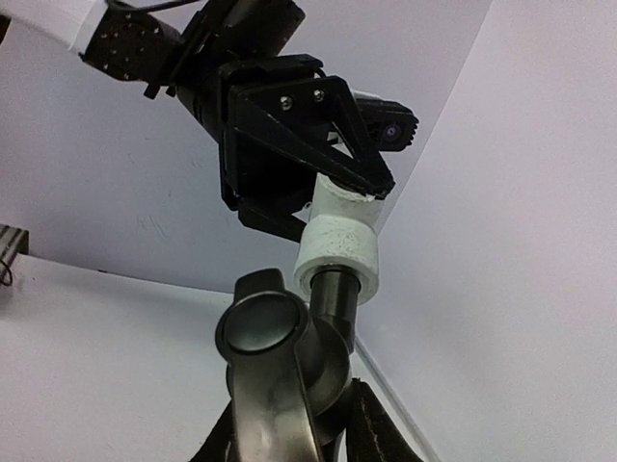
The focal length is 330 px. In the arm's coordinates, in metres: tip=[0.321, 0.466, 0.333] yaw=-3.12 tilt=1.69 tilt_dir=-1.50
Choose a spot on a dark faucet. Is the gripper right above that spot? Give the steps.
Dark faucet: at (281, 351)
Going straight down, the gripper lands at: (308, 397)
Error right in the picture ≈ -0.019 m
Error up in the picture ≈ -0.017 m (measured in the arm's xy plane; from this camera angle, the point appears above the landing spot)
Picture right, in the arm's axes = (cos(yaw), sin(yaw)) = (cos(-3.12), sin(-3.12)) = (-1.000, -0.022)
Picture up, in the arm's axes = (-sin(yaw), cos(yaw)) = (0.022, -1.000)
Move = error right × picture right + error up × picture up = -0.019 × (-1.000, -0.022) + (-0.017) × (0.022, -1.000) = (0.019, 0.017) m
Target = tip + move = (0.321, 0.466) + (0.019, 0.017) = (0.340, 0.483) m
Length of the move = √(0.019² + 0.017²) = 0.025 m
Lined up (within 0.02 m)? 0.025 ≥ 0.02, so no
